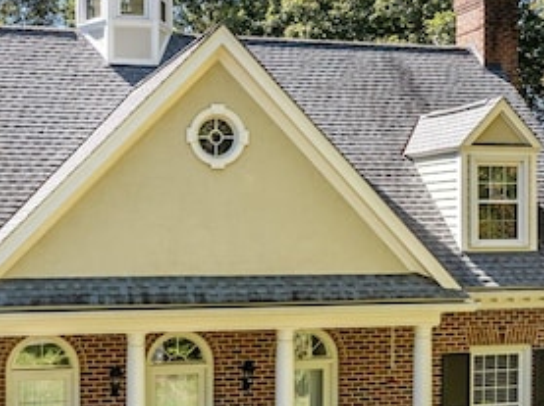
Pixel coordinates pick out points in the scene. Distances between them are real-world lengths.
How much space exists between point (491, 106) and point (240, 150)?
502 centimetres

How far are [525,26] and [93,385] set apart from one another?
1896cm

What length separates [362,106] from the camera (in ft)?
55.2

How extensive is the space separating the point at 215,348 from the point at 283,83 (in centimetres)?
577

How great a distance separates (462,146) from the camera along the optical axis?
14783 mm

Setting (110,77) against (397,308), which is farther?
(110,77)

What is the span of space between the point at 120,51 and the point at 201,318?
6.68 metres

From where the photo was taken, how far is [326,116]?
53.4 feet

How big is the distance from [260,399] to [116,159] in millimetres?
4789

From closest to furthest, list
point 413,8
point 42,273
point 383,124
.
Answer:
1. point 42,273
2. point 383,124
3. point 413,8

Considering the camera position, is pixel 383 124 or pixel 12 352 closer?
pixel 12 352

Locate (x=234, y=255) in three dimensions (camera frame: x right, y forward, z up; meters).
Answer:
(-0.53, 11.94, -0.74)

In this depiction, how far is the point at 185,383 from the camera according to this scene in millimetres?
13409

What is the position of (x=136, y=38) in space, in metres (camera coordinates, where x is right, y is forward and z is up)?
(-2.57, 16.02, 3.12)

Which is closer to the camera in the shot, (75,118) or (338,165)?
(338,165)

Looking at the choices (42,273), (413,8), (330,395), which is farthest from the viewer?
(413,8)

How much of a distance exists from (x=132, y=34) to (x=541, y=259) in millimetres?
8288

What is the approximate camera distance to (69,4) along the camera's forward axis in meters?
35.7

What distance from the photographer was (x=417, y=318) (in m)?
12.5

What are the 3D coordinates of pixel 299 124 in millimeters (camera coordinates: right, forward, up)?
(357, 12039, 1085)

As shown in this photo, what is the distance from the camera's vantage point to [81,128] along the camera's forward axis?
1424 cm

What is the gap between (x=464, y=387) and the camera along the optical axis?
14420 millimetres

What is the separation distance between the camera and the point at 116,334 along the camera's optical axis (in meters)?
12.1
